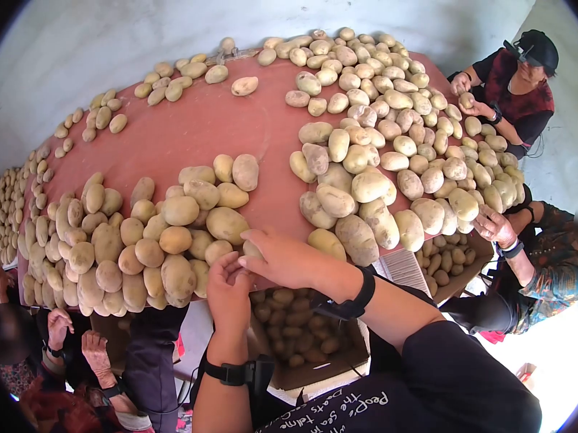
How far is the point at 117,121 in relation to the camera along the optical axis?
0.473 m

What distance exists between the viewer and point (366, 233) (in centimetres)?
38.8

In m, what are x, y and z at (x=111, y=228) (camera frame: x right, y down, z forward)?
(-0.352, 0.027, 0.336)

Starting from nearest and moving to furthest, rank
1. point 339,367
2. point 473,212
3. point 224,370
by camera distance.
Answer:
point 224,370 < point 473,212 < point 339,367

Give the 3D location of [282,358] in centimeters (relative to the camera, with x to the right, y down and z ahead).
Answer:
(-2.5, 44.5, 59.5)

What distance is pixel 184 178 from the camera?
1.357 ft

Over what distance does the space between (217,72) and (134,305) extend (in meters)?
0.622

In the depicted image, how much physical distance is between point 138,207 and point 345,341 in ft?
2.232

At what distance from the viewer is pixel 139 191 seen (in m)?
0.409

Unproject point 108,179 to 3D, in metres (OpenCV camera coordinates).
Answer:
(-0.505, -0.097, 0.462)

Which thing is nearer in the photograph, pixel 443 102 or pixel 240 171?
pixel 240 171

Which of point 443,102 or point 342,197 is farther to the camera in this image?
point 443,102

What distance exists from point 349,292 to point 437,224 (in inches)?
11.10

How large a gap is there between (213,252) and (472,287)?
3.687 feet

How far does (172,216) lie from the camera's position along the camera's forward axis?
34.2 cm

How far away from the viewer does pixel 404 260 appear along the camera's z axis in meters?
0.605

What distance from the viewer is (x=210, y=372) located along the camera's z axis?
0.843 ft

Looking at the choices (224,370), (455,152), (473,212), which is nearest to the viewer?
(224,370)

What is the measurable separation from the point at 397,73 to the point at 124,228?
0.781 metres

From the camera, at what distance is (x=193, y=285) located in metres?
0.345

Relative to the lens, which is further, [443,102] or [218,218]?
[443,102]

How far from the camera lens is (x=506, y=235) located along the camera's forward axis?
33.3 centimetres

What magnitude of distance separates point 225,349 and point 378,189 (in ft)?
1.196
